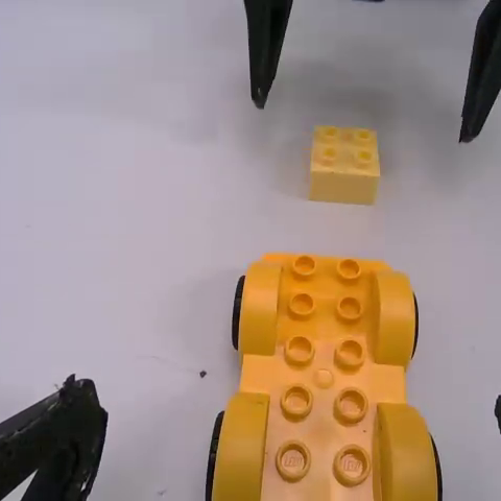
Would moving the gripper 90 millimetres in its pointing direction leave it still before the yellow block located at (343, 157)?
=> Yes
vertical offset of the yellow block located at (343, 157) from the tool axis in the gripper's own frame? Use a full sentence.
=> Seen from the wrist camera, the yellow block located at (343, 157) sits off the gripper axis vertically, at 29 millimetres up.
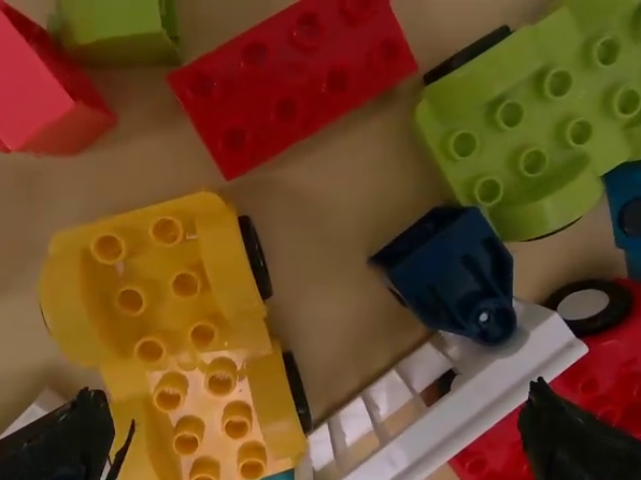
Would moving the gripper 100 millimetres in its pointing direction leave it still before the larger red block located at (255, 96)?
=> No
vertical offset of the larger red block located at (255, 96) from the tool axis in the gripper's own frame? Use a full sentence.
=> Seen from the wrist camera, the larger red block located at (255, 96) sits off the gripper axis vertically, at 63 millimetres up.
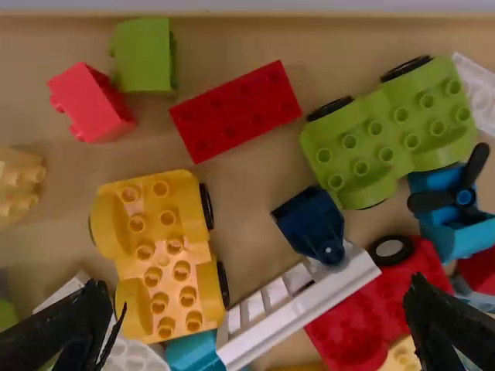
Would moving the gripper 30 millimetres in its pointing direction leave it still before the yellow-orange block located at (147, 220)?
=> Yes
